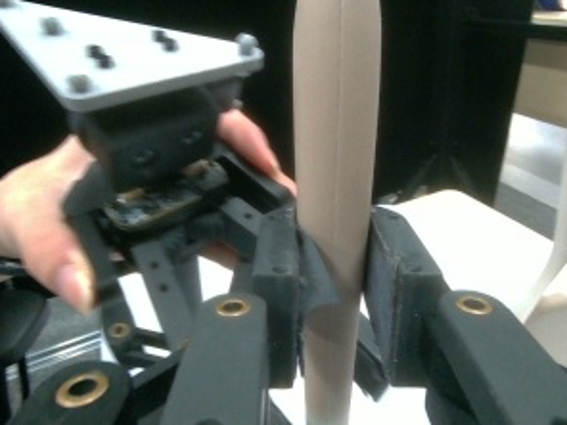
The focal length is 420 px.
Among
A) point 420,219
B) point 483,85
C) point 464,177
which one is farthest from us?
point 464,177

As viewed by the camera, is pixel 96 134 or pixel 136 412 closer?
pixel 136 412

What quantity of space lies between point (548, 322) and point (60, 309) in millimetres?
1522

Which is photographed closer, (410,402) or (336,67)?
(336,67)

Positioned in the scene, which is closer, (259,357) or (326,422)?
(259,357)

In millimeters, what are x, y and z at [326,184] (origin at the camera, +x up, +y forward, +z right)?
(6, 94, 10)

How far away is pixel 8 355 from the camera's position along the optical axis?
0.328 metres

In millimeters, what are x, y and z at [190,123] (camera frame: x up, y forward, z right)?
(35, 163, -36)

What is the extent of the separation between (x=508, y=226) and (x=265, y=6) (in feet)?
2.460

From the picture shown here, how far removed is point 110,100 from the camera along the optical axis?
5.28 inches

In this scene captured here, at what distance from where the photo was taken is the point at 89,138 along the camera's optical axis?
151mm

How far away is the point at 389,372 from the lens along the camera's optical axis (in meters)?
0.085

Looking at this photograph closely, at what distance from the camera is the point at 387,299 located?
0.084 m

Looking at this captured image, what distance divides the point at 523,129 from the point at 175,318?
9.167ft

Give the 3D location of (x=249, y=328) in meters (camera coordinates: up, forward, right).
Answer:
(-0.018, 0.066, -0.005)

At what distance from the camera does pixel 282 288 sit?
7.8 cm

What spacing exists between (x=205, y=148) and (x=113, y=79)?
0.053 meters

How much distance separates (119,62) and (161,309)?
0.279 ft

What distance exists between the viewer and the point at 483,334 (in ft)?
0.210

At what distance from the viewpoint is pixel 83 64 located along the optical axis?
0.138 m

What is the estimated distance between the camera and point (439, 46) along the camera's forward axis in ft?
4.101

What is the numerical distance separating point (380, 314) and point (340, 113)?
44 millimetres

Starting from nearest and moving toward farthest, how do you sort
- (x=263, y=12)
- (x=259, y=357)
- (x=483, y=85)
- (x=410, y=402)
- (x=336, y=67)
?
(x=259, y=357)
(x=336, y=67)
(x=410, y=402)
(x=263, y=12)
(x=483, y=85)
